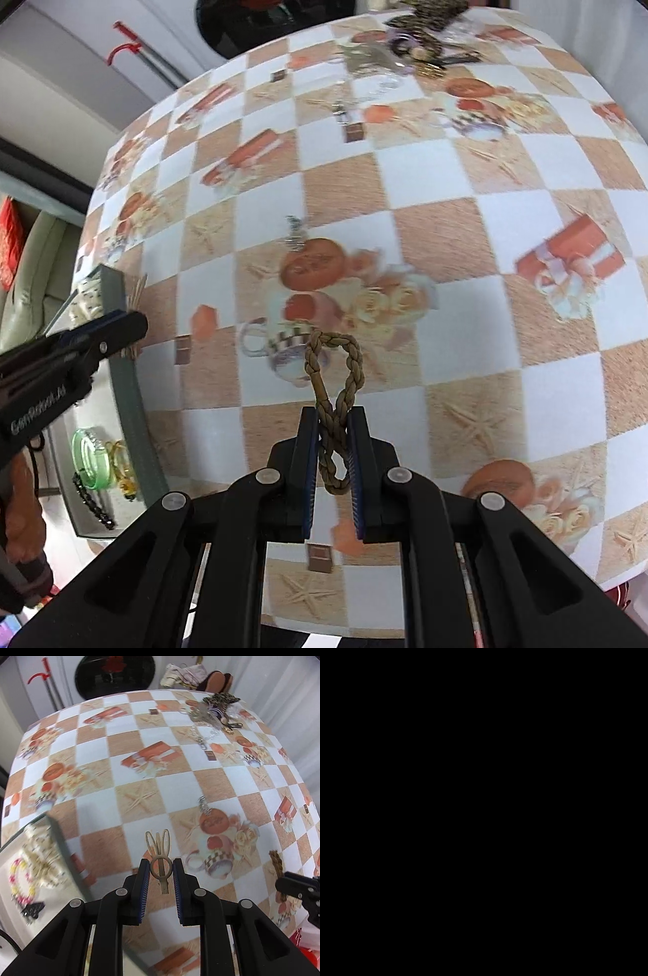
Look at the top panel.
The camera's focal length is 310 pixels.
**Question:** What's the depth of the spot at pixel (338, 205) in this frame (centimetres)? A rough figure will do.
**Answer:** Approx. 23 centimetres

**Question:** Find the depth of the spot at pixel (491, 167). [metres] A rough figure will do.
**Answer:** Approx. 0.20 metres

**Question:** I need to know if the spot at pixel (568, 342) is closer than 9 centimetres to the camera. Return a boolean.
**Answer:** False

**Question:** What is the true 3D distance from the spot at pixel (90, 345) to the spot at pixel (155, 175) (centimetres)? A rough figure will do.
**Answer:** Approx. 31 centimetres

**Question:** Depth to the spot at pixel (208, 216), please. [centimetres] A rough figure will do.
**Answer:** Approx. 28 centimetres

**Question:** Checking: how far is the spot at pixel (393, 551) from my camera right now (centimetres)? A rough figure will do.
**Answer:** Approx. 16 centimetres

